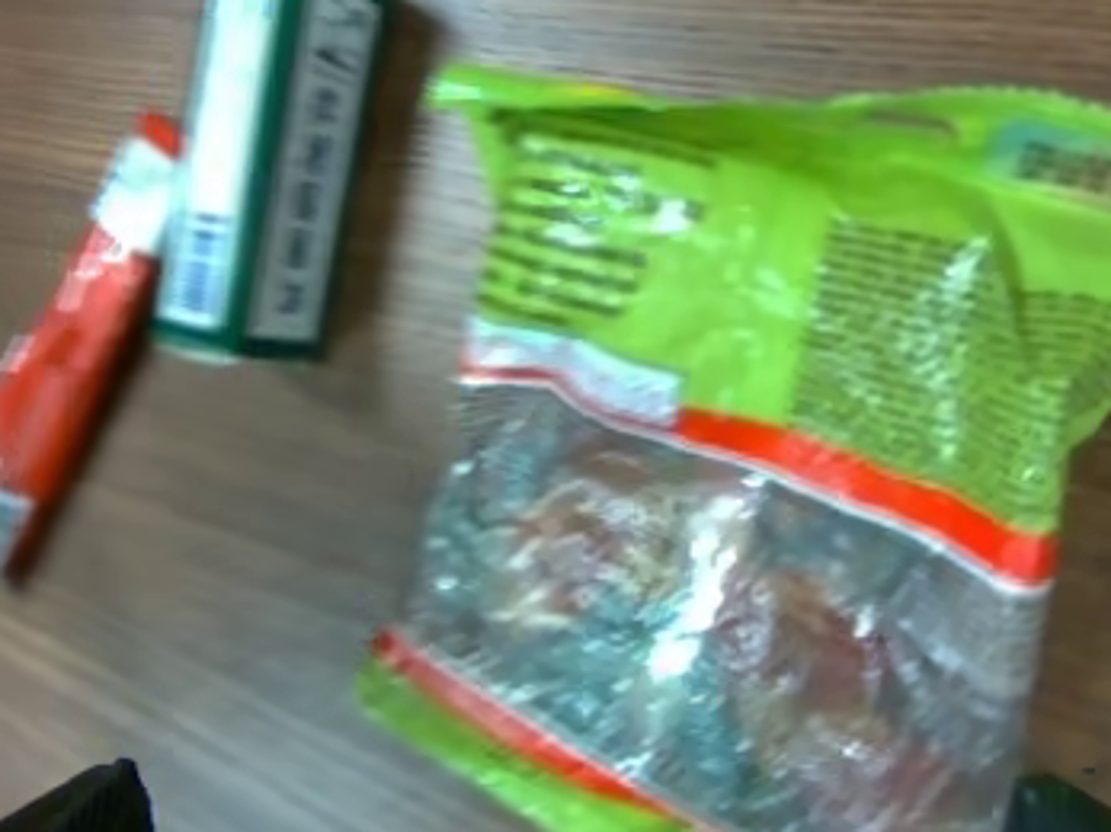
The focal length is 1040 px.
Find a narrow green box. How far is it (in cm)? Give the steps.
Location: (296, 20)
Endpoints: (188, 133), (356, 161)
Size in the image = √((356 − 188)² + (161 − 133)²) = 170 px
Real size ≈ 3.9 cm
Distance = focal length × real size / size in the image = 1040 × 3.9 / 170 = 23.9 cm
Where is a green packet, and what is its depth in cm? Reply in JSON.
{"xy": [827, 302], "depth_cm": 17.0}
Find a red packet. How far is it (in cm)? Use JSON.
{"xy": [24, 430], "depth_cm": 29.0}
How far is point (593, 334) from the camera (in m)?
0.19
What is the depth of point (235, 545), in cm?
27.8
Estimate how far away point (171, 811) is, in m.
0.29
